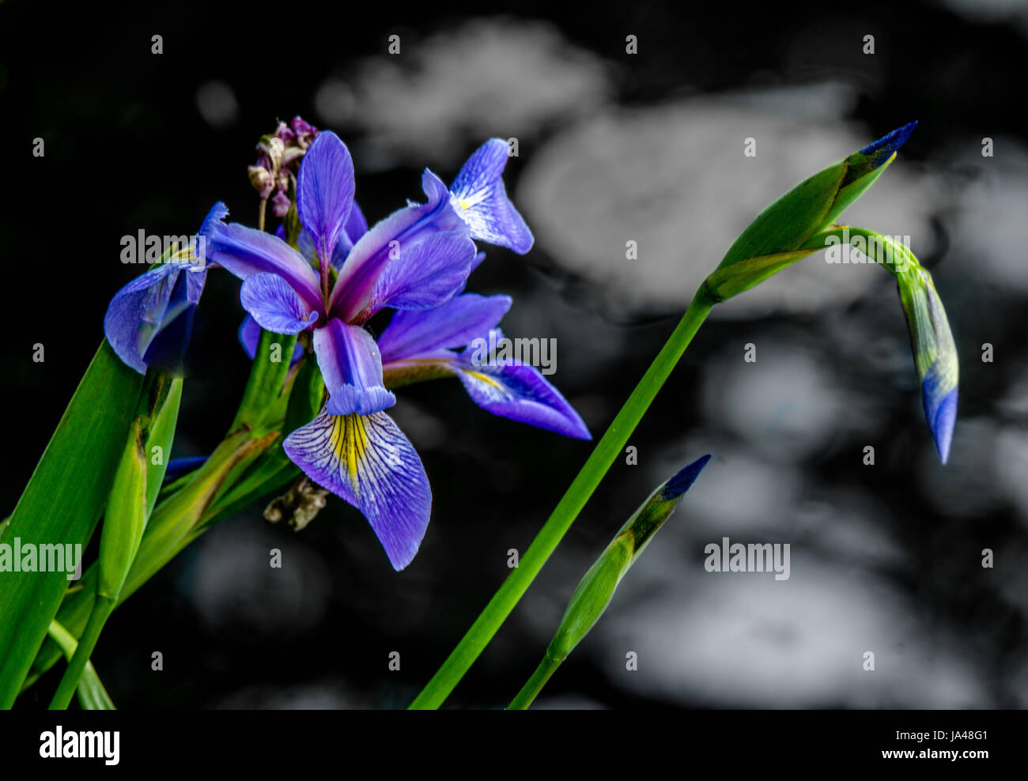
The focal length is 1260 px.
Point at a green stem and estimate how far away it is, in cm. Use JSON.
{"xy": [565, 510], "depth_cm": 26.3}
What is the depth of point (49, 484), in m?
0.26
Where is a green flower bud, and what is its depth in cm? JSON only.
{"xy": [800, 216], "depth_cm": 25.2}
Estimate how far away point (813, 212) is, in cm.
25.1
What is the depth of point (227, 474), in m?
0.29
